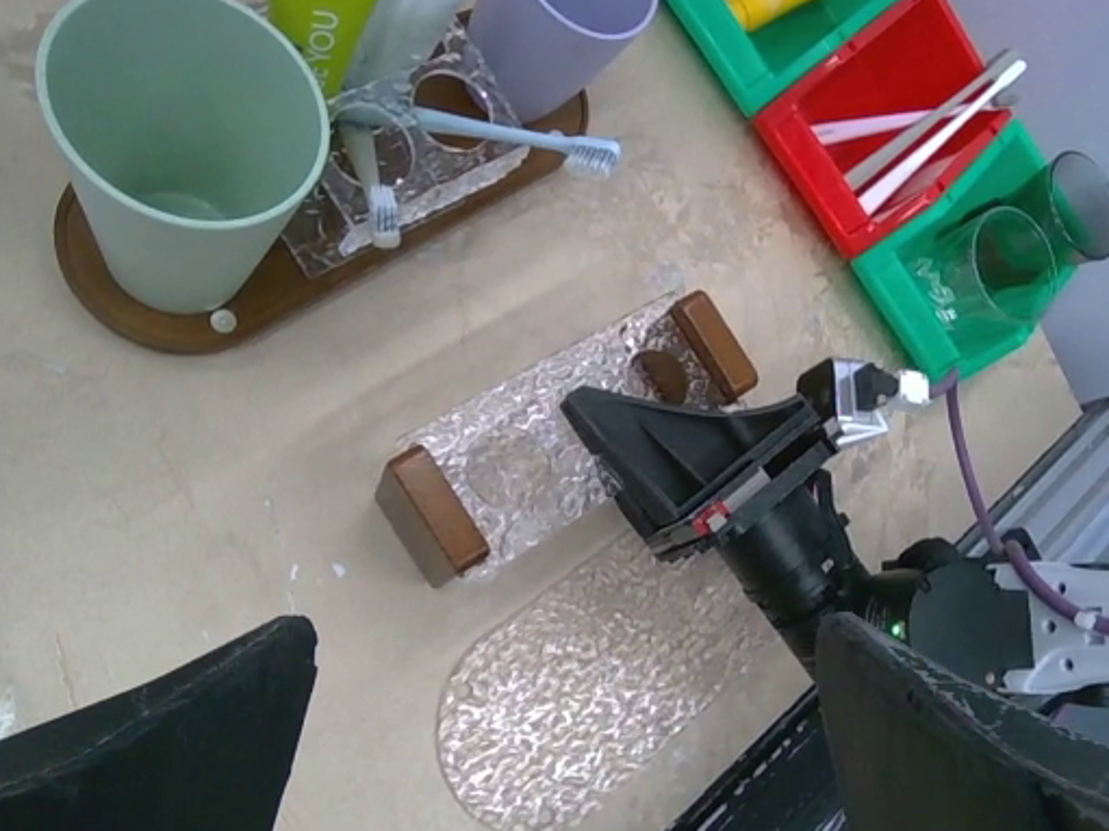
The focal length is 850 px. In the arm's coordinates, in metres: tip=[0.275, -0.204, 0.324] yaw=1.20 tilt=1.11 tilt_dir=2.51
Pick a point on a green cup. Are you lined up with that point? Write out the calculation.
Green cup: at (187, 116)
Where the gripper would land if lowered straight down: (294, 659)
Gap right in the image ≈ -0.073 m
Gap up in the image ≈ 0.213 m
Image right, in the arm's axes = (cos(yaw), sin(yaw)) = (cos(1.20), sin(1.20)) = (0.362, 0.932)
Image up, in the arm's axes = (-sin(yaw), cos(yaw)) = (-0.932, 0.362)
Move = gap right * image right + gap up * image up = -0.073 * (0.362, 0.932) + 0.213 * (-0.932, 0.362) = (-0.225, 0.009) m
New position = tip + move = (0.275, -0.204) + (-0.225, 0.009) = (0.050, -0.195) m
Length of the move = sqrt((-0.225)^2 + 0.009^2) = 0.225 m
Lined up (within 0.02 m)? 0.225 >= 0.02, so no
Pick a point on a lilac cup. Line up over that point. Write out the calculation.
Lilac cup: at (547, 27)
Where the gripper would land if lowered straight down: (294, 659)
Gap right in the image ≈ 0.069 m
Gap up in the image ≈ 0.288 m
Image right, in the arm's axes = (cos(yaw), sin(yaw)) = (cos(1.20), sin(1.20)) = (0.362, 0.932)
Image up, in the arm's axes = (-sin(yaw), cos(yaw)) = (-0.932, 0.362)
Move = gap right * image right + gap up * image up = 0.069 * (0.362, 0.932) + 0.288 * (-0.932, 0.362) = (-0.243, 0.169) m
New position = tip + move = (0.275, -0.204) + (-0.243, 0.169) = (0.032, -0.035) m
Length of the move = sqrt((-0.243)^2 + 0.169^2) = 0.296 m
Lined up before moving (within 0.02 m)? 0.296 >= 0.02, so no
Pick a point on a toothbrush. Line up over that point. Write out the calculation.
Toothbrush: at (591, 157)
Where the gripper would land if lowered straight down: (294, 659)
Gap right in the image ≈ 0.081 m
Gap up in the image ≈ 0.209 m
Image right, in the arm's axes = (cos(yaw), sin(yaw)) = (cos(1.20), sin(1.20)) = (0.362, 0.932)
Image up, in the arm's axes = (-sin(yaw), cos(yaw)) = (-0.932, 0.362)
Move = gap right * image right + gap up * image up = 0.081 * (0.362, 0.932) + 0.209 * (-0.932, 0.362) = (-0.165, 0.151) m
New position = tip + move = (0.275, -0.204) + (-0.165, 0.151) = (0.110, -0.053) m
Length of the move = sqrt((-0.165)^2 + 0.151^2) = 0.224 m
Lined up before moving (within 0.02 m)? 0.224 >= 0.02, so no
